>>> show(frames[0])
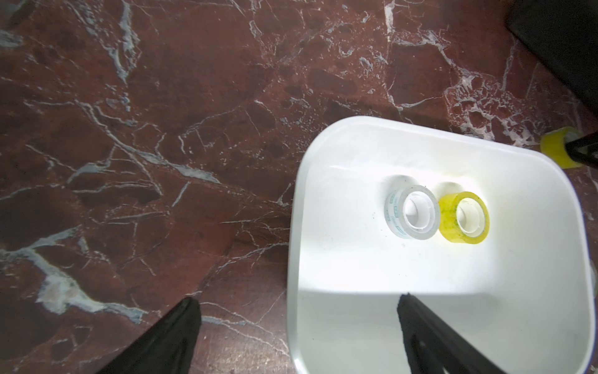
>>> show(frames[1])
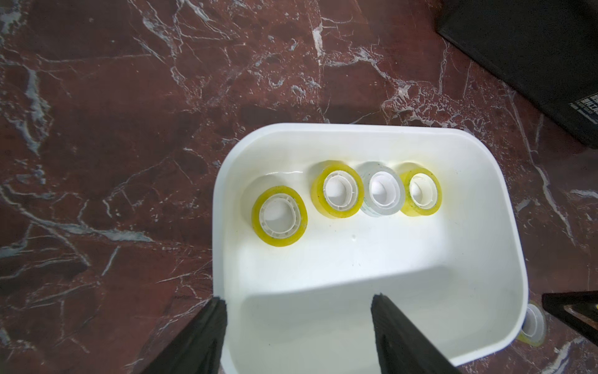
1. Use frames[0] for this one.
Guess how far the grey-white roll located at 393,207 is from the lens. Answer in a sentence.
Its depth is about 19.8 cm.
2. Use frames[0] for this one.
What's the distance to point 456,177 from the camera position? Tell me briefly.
About 22.1 cm.
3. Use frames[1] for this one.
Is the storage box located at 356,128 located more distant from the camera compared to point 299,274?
no
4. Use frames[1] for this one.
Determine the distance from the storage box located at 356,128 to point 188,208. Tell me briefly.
Looks like 15.2 cm.
